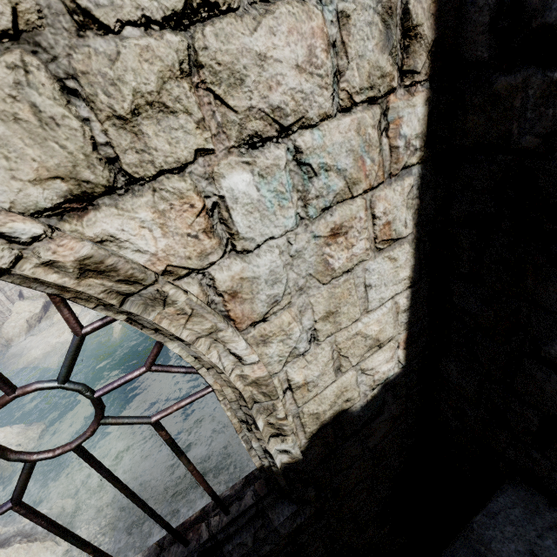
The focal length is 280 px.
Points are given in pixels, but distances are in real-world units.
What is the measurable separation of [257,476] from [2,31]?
3.20 metres

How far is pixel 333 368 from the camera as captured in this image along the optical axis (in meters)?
1.98

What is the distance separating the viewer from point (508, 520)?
211 centimetres

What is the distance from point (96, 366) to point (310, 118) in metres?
24.6

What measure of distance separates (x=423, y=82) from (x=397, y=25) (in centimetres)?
31

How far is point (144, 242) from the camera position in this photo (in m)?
1.09

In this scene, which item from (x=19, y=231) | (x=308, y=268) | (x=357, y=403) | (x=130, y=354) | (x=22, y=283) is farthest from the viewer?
(x=130, y=354)

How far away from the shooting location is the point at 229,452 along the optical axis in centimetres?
1196

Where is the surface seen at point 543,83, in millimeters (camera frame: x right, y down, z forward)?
(1166, -860, 1226)

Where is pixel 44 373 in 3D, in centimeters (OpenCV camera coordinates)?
(-1805, 736, 2152)

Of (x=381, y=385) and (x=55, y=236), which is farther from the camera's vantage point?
(x=381, y=385)

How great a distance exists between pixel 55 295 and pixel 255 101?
3.72 ft

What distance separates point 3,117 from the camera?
31.4 inches

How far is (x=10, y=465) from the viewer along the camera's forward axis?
14781 mm

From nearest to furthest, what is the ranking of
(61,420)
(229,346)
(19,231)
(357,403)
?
(19,231)
(229,346)
(357,403)
(61,420)

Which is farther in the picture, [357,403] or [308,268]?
[357,403]

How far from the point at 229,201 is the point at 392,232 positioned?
1090mm

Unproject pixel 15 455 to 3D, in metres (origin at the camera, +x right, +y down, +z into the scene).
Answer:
(-1.27, 0.85, 1.34)

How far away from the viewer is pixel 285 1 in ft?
3.38

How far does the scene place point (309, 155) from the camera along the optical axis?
1.30 metres

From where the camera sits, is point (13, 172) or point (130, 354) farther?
point (130, 354)

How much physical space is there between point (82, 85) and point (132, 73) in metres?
0.16

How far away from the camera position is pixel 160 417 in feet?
5.43
